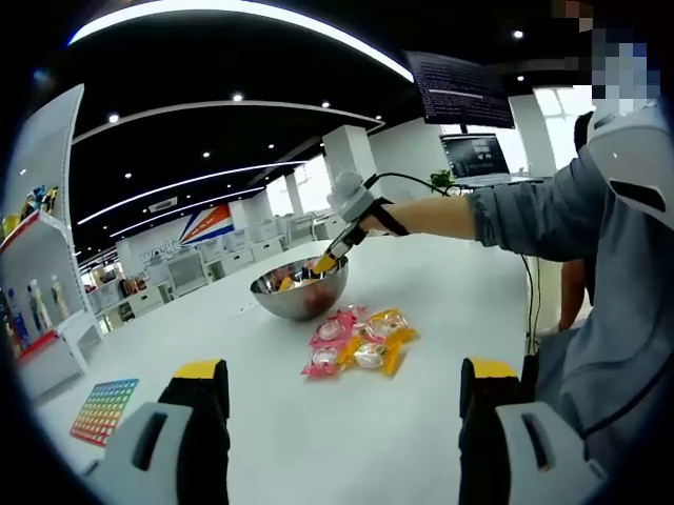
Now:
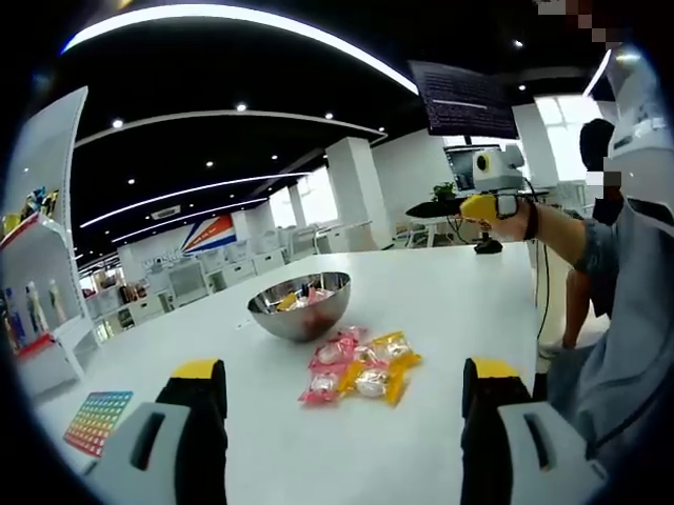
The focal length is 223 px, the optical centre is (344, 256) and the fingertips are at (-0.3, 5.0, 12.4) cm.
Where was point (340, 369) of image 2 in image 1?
[340, 344]
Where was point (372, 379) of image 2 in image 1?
[370, 352]
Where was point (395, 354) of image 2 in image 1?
[391, 329]
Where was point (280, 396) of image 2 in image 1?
[283, 371]
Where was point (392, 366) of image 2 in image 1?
[388, 340]
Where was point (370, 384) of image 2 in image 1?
[368, 357]
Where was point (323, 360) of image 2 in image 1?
[324, 336]
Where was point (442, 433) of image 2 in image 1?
[440, 408]
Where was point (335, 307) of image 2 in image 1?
[334, 287]
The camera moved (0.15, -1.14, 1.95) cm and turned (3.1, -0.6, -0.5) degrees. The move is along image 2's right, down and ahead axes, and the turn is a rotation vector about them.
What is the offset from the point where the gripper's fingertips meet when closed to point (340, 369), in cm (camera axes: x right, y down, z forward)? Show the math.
Same point in image 1: (340, 344)
Lens distortion: too large to triangulate
Estimated depth ≈ 26.4 cm
Right of the camera ≈ -0.6 cm
Down from the camera ≈ 14.8 cm
Offset = (right, down, depth) - fingertips = (-0.6, 14.8, 26.4) - (-0.3, 5.0, 12.4) = (-0.3, 9.8, 14.0) cm
Between the fingers? no
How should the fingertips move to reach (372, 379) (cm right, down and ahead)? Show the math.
Same point in image 1: (370, 352)
Lens distortion: too large to triangulate
Estimated depth ≈ 22.6 cm
Right of the camera ≈ 3.1 cm
Down from the camera ≈ 14.1 cm
Offset = (right, down, depth) - fingertips = (3.1, 14.1, 22.6) - (-0.3, 5.0, 12.4) = (3.4, 9.1, 10.2) cm
Between the fingers? no
